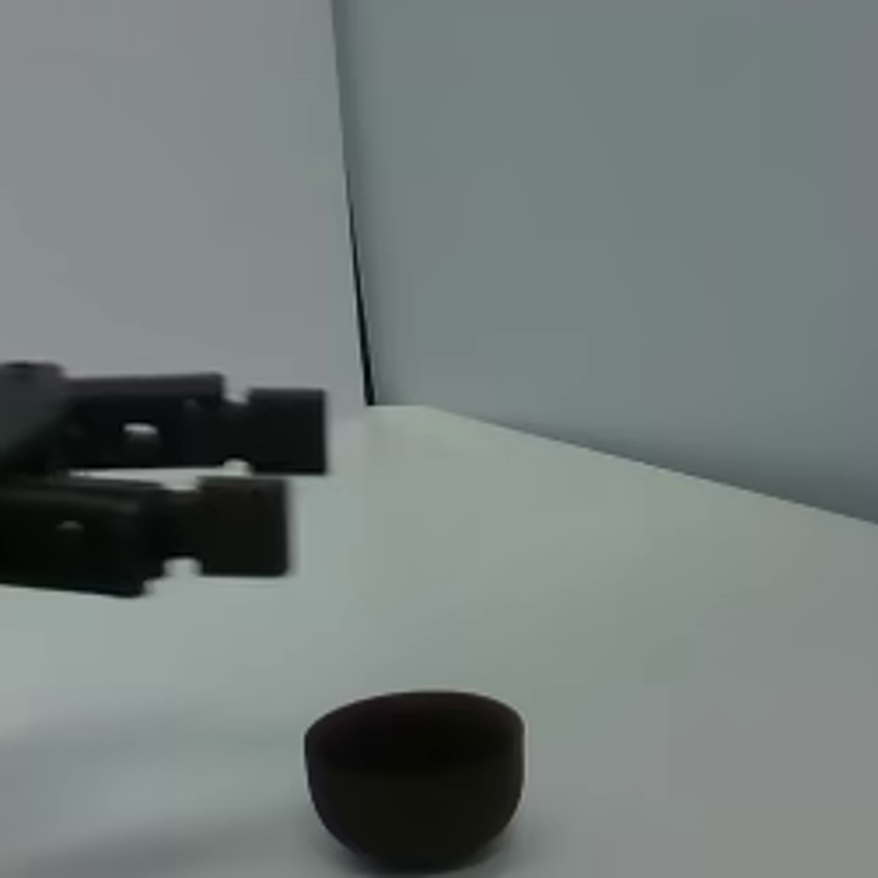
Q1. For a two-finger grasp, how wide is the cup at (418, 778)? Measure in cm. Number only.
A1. 4.8

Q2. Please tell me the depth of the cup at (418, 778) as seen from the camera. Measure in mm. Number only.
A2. 468

